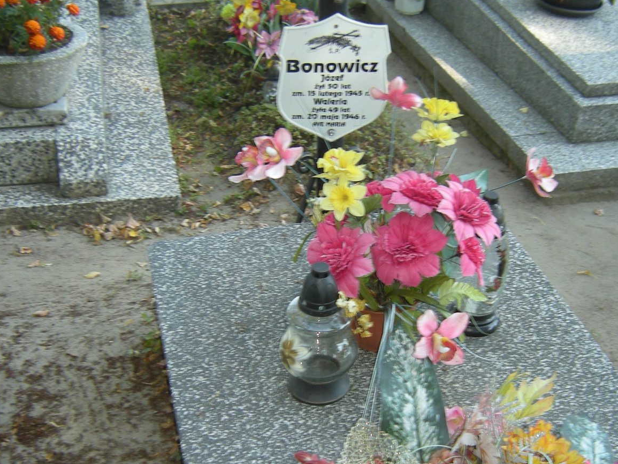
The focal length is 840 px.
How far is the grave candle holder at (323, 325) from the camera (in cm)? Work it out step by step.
Edge pixels: (311, 265), (341, 397)
Physical size ≈ 25.0 cm
Size in the image = sqrt((341 - 311)^2 + (397 - 265)^2) = 135 px
Depth = focal length * physical size / size in the image = 840 * 25.0 / 135 = 155.6 cm
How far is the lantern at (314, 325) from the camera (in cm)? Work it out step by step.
Edge pixels: (311, 266), (342, 397)
Physical size ≈ 24.9 cm
Size in the image = sqrt((342 - 311)^2 + (397 - 266)^2) = 135 px
Depth = focal length * physical size / size in the image = 840 * 24.9 / 135 = 154.9 cm
